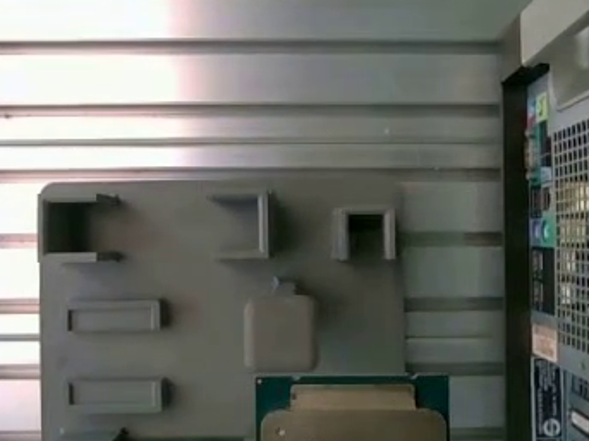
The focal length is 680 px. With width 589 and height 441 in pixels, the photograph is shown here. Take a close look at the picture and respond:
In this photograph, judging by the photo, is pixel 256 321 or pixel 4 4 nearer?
pixel 256 321

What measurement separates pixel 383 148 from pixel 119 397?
216 mm

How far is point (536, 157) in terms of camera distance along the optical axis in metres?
0.382

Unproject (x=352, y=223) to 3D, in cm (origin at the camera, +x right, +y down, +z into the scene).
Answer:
(3.4, 0.2, 39.1)

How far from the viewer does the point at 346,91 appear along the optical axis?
1.378 feet

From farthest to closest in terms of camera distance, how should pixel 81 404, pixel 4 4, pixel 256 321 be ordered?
pixel 4 4
pixel 81 404
pixel 256 321

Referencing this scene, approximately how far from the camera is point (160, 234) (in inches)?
16.26

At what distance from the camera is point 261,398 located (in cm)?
16.1

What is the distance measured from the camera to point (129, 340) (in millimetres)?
410

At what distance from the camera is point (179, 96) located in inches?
16.59

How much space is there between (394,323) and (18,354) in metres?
0.229

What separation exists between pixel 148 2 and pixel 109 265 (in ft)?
0.538

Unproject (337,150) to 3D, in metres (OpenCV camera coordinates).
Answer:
(0.027, -0.043, 0.419)

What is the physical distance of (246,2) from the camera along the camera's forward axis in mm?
423

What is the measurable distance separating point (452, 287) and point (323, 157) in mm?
112

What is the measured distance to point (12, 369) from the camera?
0.420 meters

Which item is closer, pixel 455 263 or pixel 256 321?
pixel 256 321

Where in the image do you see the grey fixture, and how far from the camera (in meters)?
(215, 345), 0.410 meters
